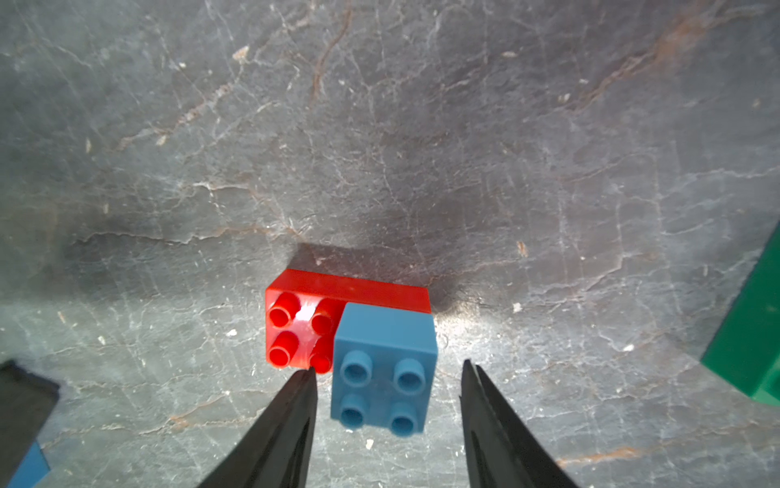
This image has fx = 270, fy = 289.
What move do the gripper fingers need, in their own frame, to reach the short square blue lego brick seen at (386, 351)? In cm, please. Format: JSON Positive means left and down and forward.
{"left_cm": 0.0, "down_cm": -1.9, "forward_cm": -0.1}
